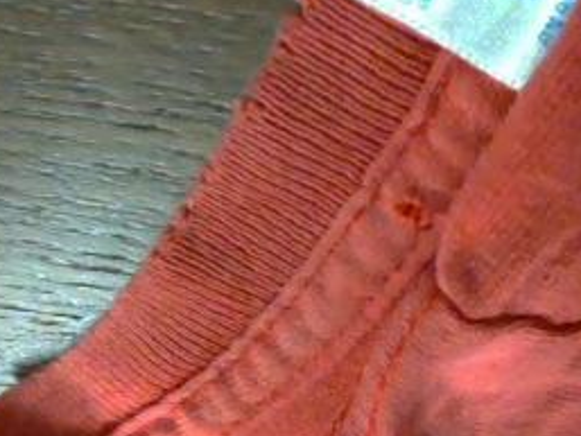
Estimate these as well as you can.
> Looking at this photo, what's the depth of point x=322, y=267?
8.1 centimetres
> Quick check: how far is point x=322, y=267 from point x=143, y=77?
2.7 centimetres
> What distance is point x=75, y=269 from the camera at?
9.4 centimetres
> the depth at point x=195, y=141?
8.1 centimetres
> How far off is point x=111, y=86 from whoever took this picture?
8.2 centimetres
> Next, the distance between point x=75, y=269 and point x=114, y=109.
2.2 centimetres
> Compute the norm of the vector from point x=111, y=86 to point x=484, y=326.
4.7 centimetres
